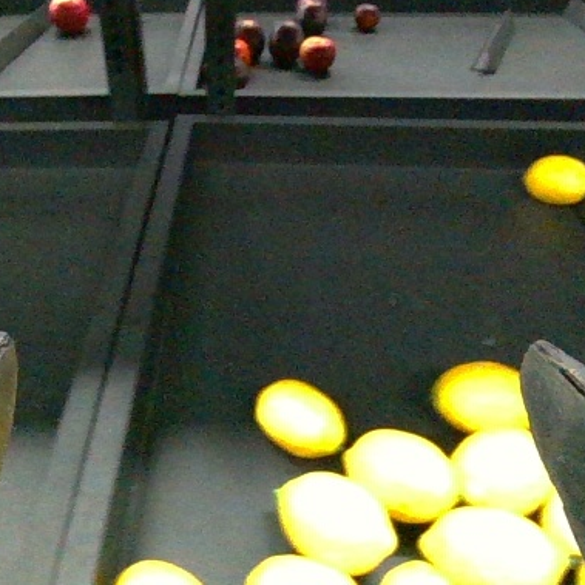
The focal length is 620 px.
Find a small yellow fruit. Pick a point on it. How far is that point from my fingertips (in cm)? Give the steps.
Where the fingertips would meet: at (266, 360), depth: about 10.0 cm
Small yellow fruit: at (298, 415), depth: about 51.2 cm
Forward = object depth - fingertip depth = 51.2 - 10.0 = 41.2 cm
Right of the fingertips: about 5.9 cm
Down from the fingertips: about 14.0 cm
Total distance = sqrt(forward^2 + right^2 + down^2) = sqrt(41.2^2 + 5.9^2 + 14.0^2) = 43.9 cm
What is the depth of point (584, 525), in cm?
8.6
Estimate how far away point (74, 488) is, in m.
0.424
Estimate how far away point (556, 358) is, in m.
0.092
